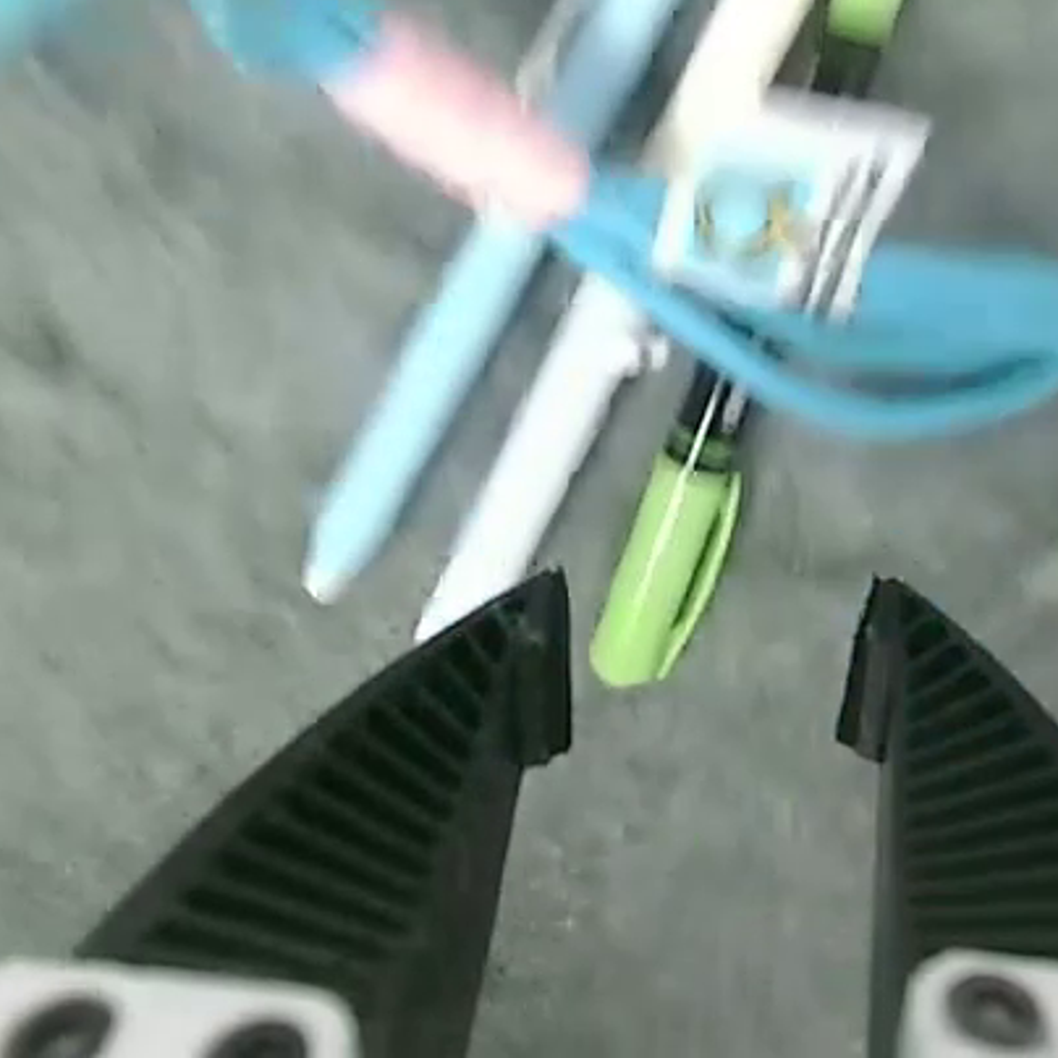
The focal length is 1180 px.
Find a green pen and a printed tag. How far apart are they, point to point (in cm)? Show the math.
Green pen: at (671, 561), depth ≈ 19.0 cm
Printed tag: at (771, 221), depth ≈ 17.1 cm
Difference in the image plane ≈ 5.4 cm
Depth difference = 19.0 − 17.1 = 1.9 cm
Straight-line distance = √(difference in the image plane² + depth difference²) = √(5.4² + 1.9²) = 5.7 cm
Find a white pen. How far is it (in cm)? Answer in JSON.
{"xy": [603, 349], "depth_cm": 18.2}
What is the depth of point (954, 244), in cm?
19.1
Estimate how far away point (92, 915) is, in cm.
21.7
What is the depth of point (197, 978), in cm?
7.4
